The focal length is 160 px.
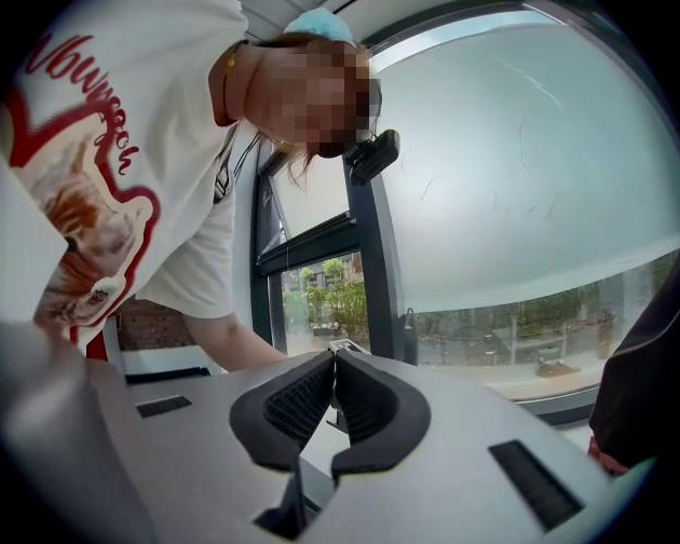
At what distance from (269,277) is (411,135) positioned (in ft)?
3.829

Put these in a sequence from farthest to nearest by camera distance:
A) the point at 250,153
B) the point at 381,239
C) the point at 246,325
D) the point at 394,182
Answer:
1. the point at 250,153
2. the point at 246,325
3. the point at 394,182
4. the point at 381,239

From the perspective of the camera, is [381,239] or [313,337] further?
[313,337]

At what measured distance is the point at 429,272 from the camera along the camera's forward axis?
0.491m

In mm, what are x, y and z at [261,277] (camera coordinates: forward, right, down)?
(1103, -562, 43)

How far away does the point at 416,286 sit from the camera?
51.6 centimetres

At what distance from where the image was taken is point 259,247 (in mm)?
1102

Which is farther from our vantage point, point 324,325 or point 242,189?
point 242,189

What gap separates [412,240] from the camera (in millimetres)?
525

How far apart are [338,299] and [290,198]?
0.779 meters

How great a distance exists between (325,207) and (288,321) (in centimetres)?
73.4

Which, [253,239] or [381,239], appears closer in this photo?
[381,239]

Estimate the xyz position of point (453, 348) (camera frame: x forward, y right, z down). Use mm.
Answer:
(428, 358, 239)

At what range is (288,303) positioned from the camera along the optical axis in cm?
101.9

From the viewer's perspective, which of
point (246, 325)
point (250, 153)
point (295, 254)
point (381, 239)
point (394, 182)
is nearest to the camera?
point (381, 239)

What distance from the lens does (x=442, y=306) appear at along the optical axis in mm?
461

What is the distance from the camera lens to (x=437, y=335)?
0.464 metres

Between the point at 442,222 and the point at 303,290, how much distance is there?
74.8cm

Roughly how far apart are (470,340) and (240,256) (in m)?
1.309

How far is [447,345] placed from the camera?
1.447 ft

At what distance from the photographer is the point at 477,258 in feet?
1.307

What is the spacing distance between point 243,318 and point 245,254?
458 millimetres

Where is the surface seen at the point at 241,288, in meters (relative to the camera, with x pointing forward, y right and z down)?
(1.016, -0.678, 0.116)
